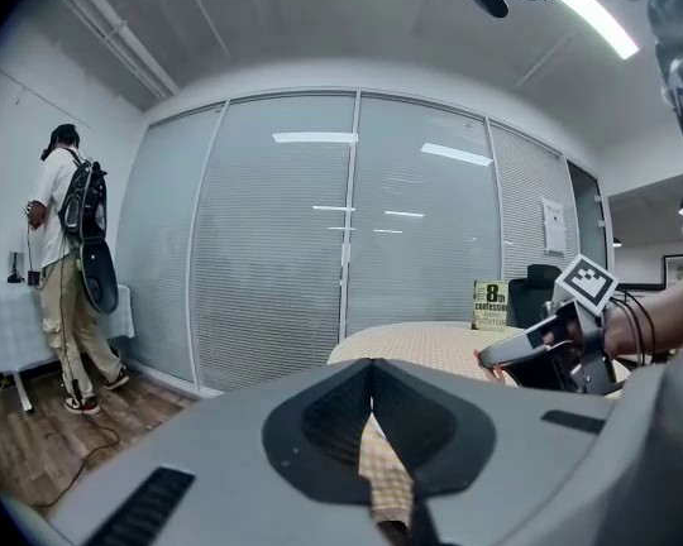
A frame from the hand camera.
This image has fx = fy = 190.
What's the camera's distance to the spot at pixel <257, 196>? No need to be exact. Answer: Somewhere near 46 inches.
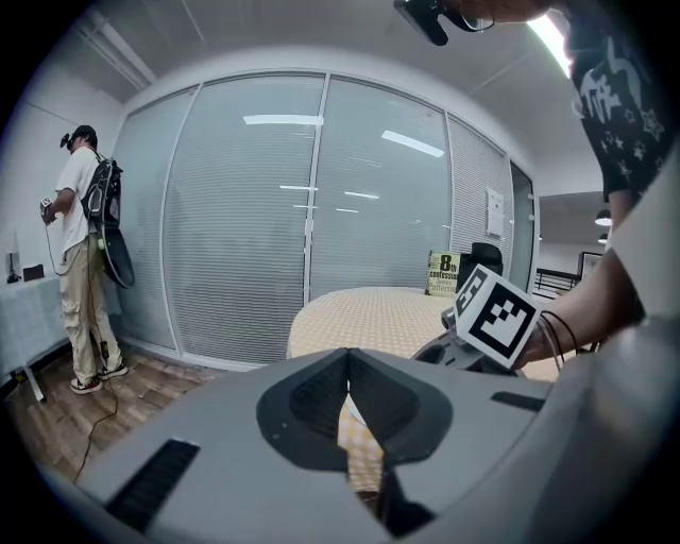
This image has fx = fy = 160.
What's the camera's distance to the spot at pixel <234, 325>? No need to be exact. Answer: Somewhere near 38 inches.
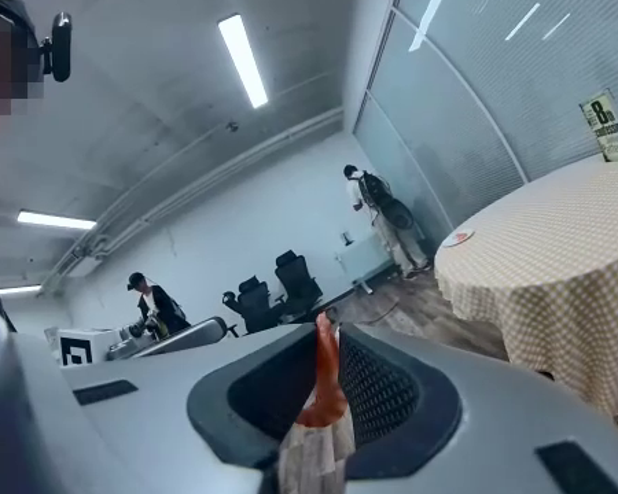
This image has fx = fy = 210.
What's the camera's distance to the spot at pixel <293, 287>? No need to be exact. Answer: Somewhere near 121 inches.
